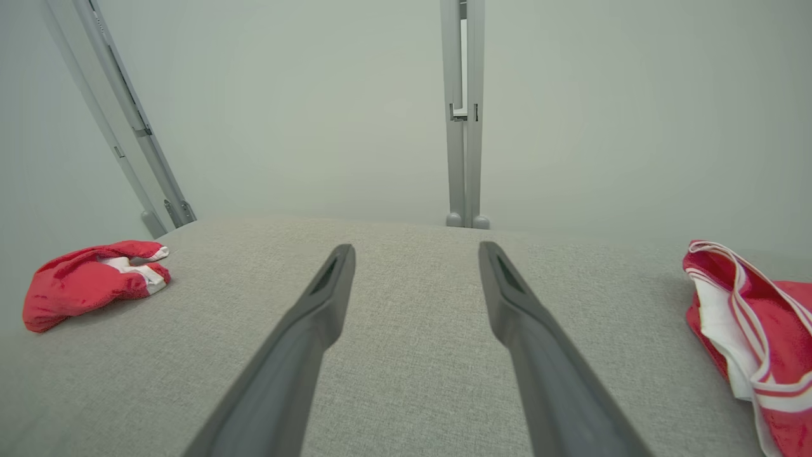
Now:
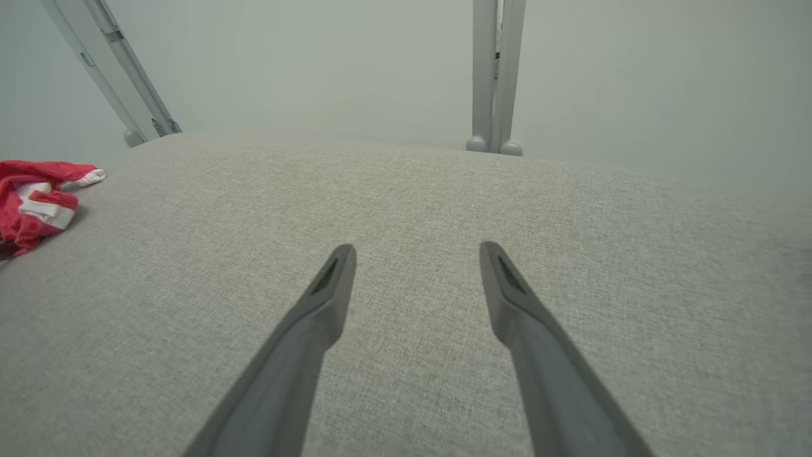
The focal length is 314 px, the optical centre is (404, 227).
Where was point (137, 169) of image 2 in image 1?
[198, 246]
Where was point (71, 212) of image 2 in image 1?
[161, 278]
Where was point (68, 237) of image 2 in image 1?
[162, 297]
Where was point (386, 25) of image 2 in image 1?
[382, 135]
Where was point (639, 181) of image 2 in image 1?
[562, 243]
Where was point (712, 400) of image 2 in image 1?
[595, 354]
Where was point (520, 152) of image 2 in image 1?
[488, 226]
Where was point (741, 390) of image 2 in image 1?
[611, 348]
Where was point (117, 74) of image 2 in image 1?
[142, 163]
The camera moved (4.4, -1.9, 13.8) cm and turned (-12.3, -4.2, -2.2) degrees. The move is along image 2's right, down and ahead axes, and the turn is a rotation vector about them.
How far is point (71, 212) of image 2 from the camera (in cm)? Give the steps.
Match in image 1: (161, 278)
Lens distortion: too large to triangulate
Estimated depth ~ 30.1 cm
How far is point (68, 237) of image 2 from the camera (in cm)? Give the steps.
Match in image 1: (162, 297)
Lens distortion: too large to triangulate
Estimated depth ~ 29.1 cm
